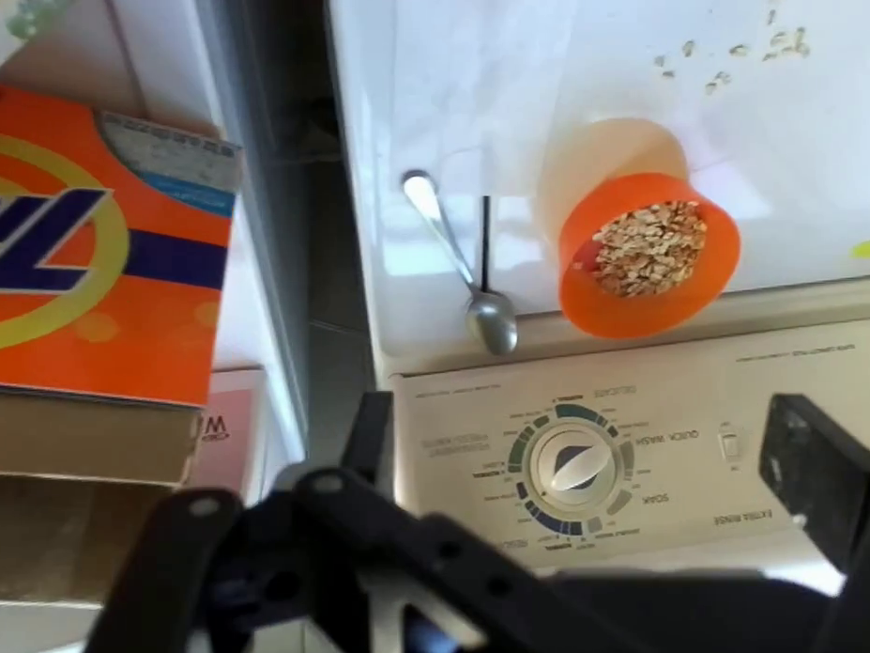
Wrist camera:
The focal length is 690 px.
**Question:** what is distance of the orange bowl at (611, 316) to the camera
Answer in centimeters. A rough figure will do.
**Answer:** 49 centimeters

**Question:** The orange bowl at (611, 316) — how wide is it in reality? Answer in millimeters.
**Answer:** 115 millimeters

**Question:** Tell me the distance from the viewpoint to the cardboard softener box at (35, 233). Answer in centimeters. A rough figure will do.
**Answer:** 29 centimeters

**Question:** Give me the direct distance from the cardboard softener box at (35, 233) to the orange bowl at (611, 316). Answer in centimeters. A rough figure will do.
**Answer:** 35 centimeters

